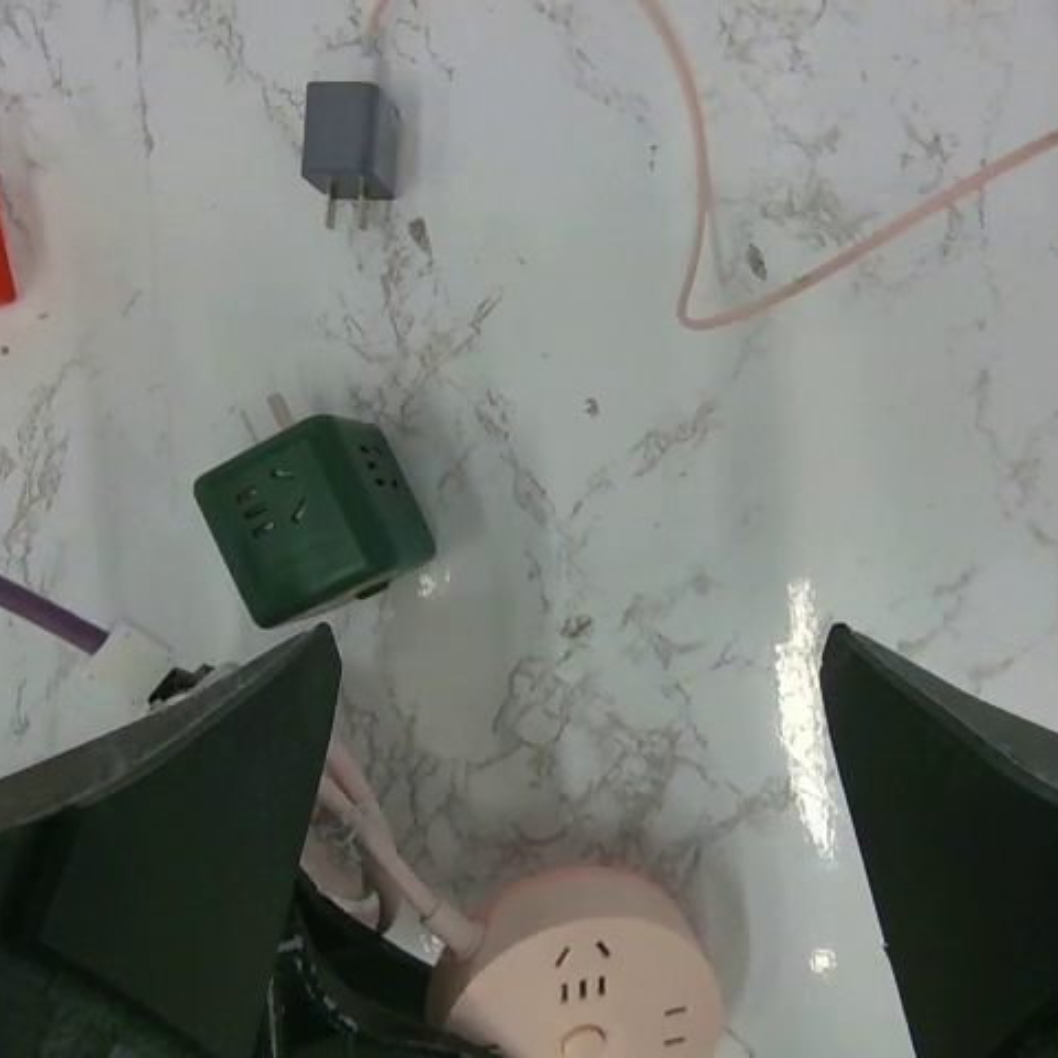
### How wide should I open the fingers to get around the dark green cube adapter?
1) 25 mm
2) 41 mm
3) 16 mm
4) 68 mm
4

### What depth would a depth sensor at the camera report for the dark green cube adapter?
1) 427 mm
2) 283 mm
2

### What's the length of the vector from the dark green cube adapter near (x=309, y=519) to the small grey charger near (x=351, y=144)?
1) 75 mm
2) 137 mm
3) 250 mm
2

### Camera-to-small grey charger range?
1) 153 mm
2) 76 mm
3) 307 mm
3

